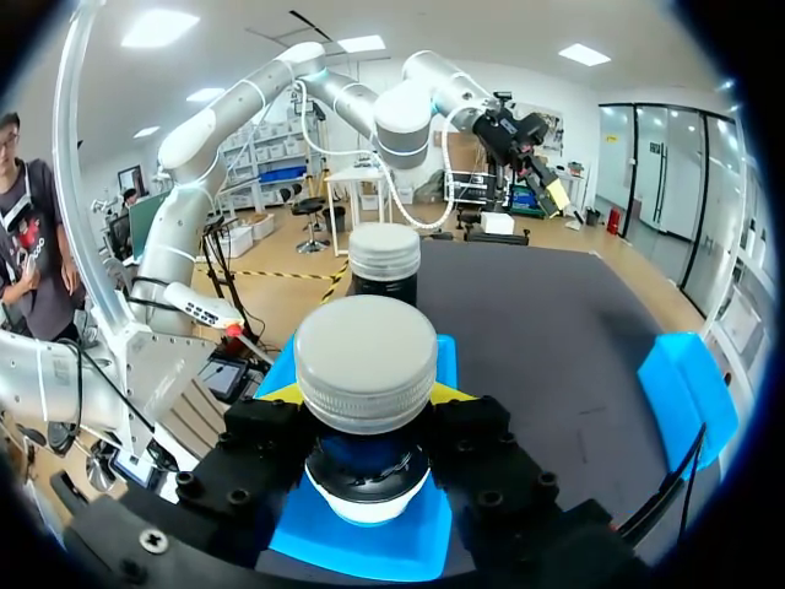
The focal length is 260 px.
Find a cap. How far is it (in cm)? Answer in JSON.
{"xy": [363, 349], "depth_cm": 7.1}
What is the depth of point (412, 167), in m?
0.486
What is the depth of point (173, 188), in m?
0.417
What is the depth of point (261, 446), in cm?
6.3
